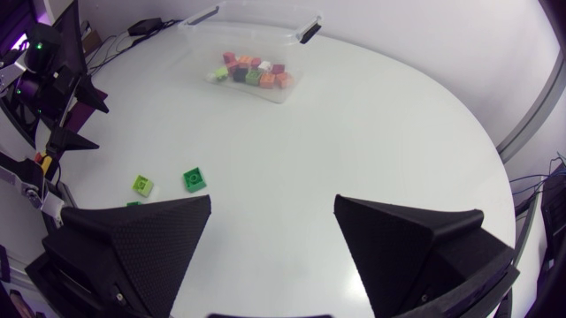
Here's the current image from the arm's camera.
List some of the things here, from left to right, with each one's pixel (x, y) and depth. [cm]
lime green toy brick: [141, 185], 32.0 cm
black power adapter: [146, 26], 76.4 cm
lime green toy brick: [194, 179], 33.3 cm
lime green toy brick: [222, 73], 44.0 cm
red toy brick: [229, 57], 38.1 cm
orange toy brick: [245, 61], 37.1 cm
lime green toy brick: [253, 77], 40.5 cm
clear plastic container: [256, 48], 32.5 cm
white toy brick: [265, 66], 36.1 cm
orange toy brick: [266, 80], 39.6 cm
red toy brick: [277, 69], 35.4 cm
orange toy brick: [283, 80], 37.7 cm

